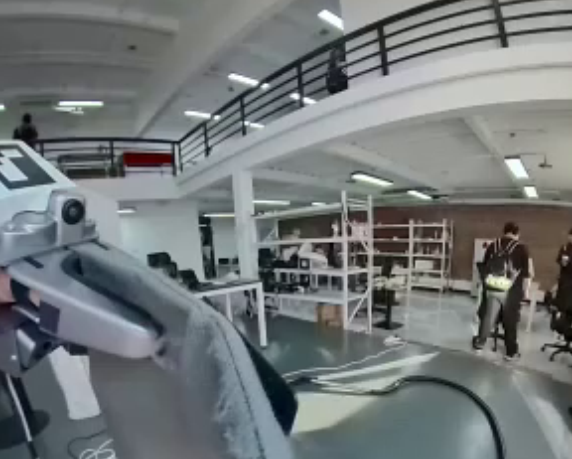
What distance separates pixel (304, 376) from the camera? Use feet. Just the number. 8.2
From the camera, how far is pixel (451, 438)? Use feet. Just the number. 4.7
In this picture, how far from the camera is pixel (469, 384)? Use feet. Just the number. 7.2
what is distance of pixel (292, 140) to the camera
Use feet. Just the number. 16.4
Not the pixel distance, the real one: how far is pixel (394, 408) from pixel (62, 458)? Use feet. Just the number. 7.8
What's the z-distance of pixel (394, 408) from the camera? Use feet. Just the number. 6.1
